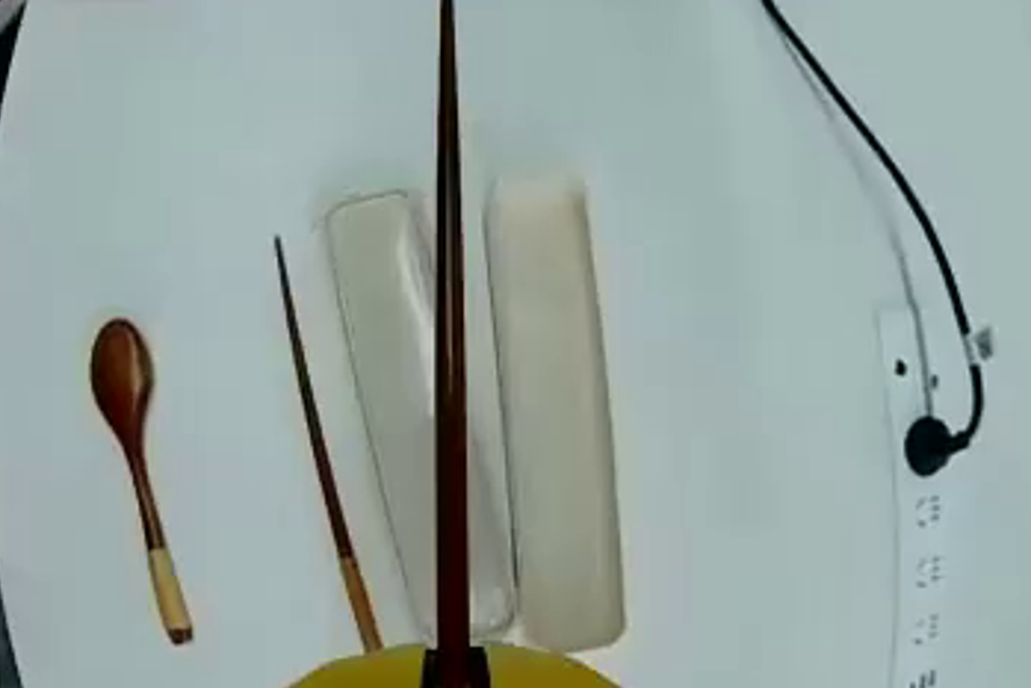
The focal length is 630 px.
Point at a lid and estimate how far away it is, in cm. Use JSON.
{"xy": [553, 406], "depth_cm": 30.4}
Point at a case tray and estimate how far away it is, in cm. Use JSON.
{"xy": [382, 373], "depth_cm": 32.1}
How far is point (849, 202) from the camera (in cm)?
32.6
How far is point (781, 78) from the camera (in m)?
0.34
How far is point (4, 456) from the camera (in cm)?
32.4
